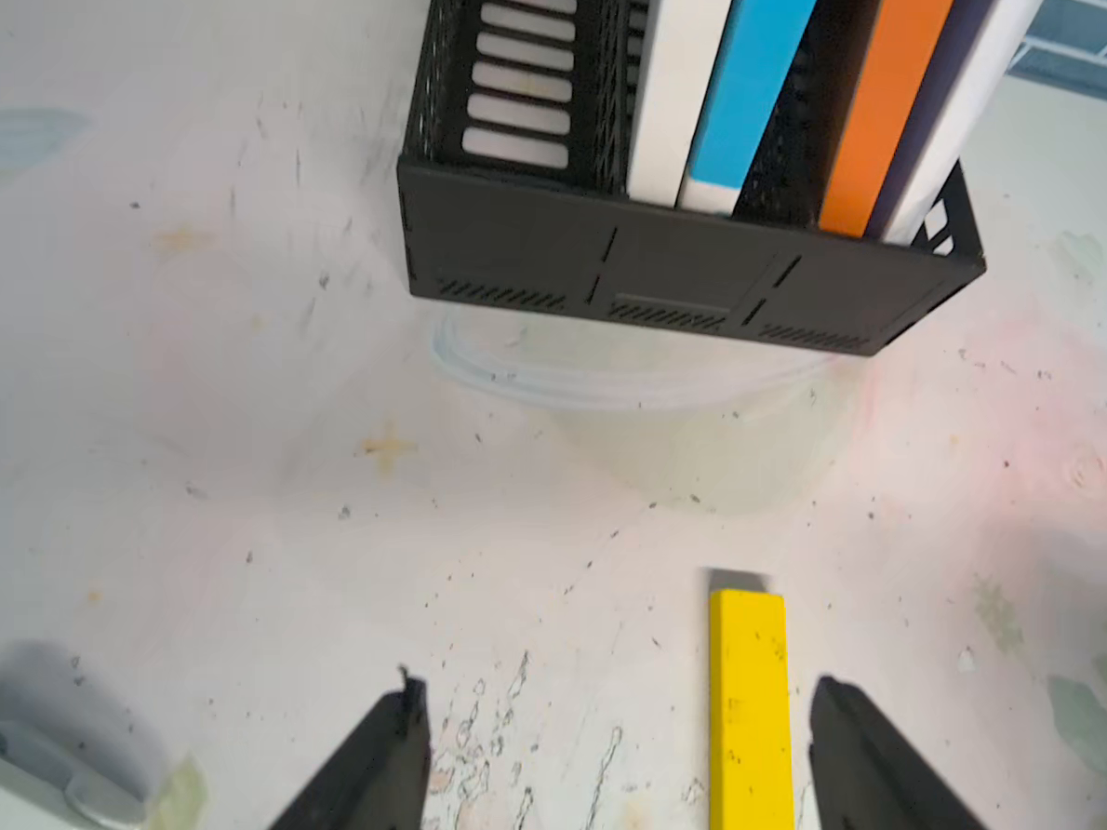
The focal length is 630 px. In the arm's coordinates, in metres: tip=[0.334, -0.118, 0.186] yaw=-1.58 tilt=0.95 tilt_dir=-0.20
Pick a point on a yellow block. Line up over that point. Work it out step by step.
Yellow block: at (747, 618)
Where the gripper would land: (510, 668)
Offset right in the image: about 0.097 m
Offset up in the image: about 0.017 m
Image right, in the arm's axes = (cos(yaw), sin(yaw)) = (cos(-1.58), sin(-1.58)) = (-0.009, -1.000)
Image up, in the arm's axes = (-sin(yaw), cos(yaw)) = (1.000, -0.009)
Move = offset right * image right + offset up * image up = 0.097 * (-0.009, -1.000) + 0.017 * (1.000, -0.009) = (0.016, -0.097) m
Goal = tip + move = (0.334, -0.118) + (0.016, -0.097) = (0.350, -0.215) m
Length of the move = sqrt(0.016^2 + (-0.097)^2) = 0.098 m
Lined up already (within 0.02 m)? 0.098 >= 0.02, so no
